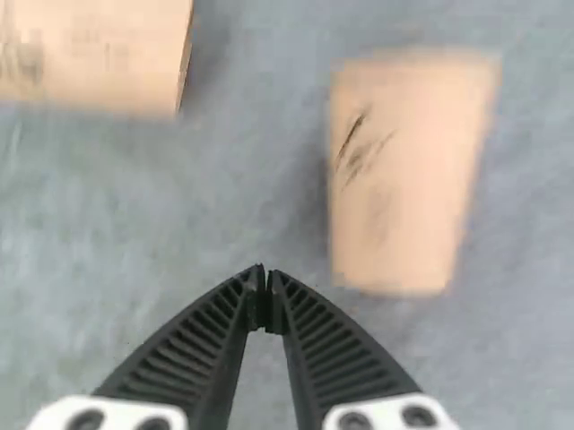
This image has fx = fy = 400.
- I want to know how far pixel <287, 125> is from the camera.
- 21.2 centimeters.
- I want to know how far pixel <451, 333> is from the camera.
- 21.8 centimeters.
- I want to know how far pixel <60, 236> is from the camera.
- 19.2 centimeters.
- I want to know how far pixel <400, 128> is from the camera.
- 13.6 centimeters.
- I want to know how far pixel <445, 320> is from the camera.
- 21.8 centimeters.
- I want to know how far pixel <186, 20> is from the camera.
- 15.5 centimeters.
